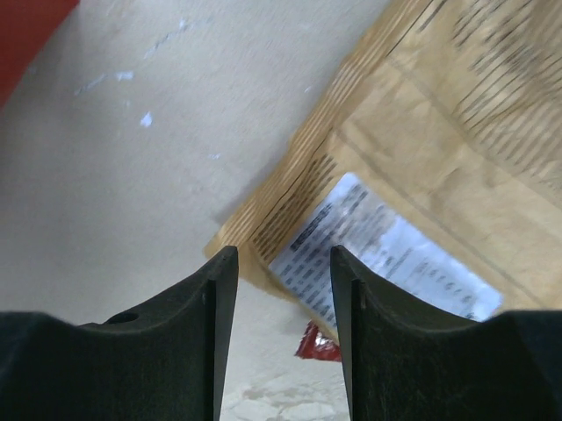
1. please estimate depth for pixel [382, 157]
15 centimeters
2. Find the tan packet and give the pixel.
[421, 167]
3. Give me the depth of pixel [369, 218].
15 centimeters
